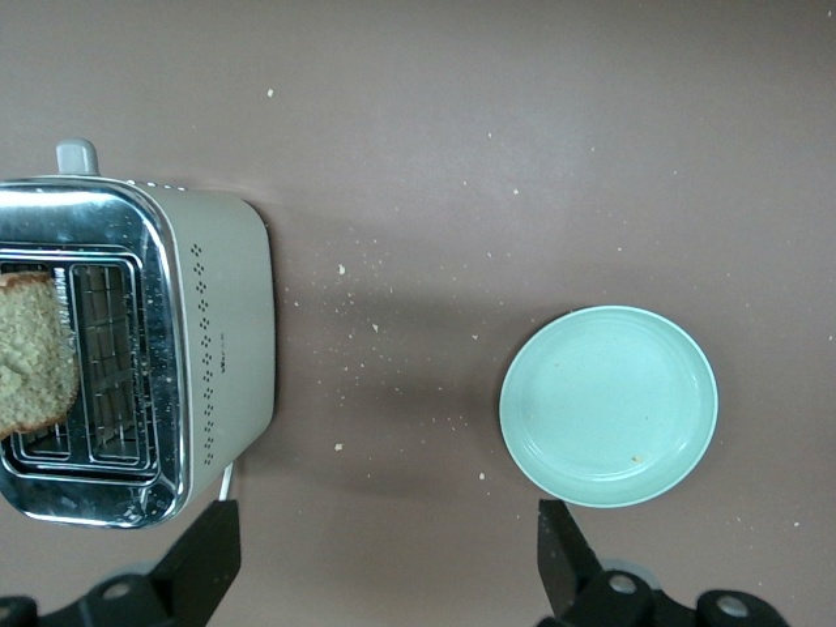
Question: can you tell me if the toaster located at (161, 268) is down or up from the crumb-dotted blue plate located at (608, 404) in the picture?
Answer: up

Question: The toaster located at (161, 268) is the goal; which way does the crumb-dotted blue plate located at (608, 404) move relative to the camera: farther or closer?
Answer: closer

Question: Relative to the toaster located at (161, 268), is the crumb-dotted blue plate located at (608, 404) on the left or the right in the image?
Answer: right

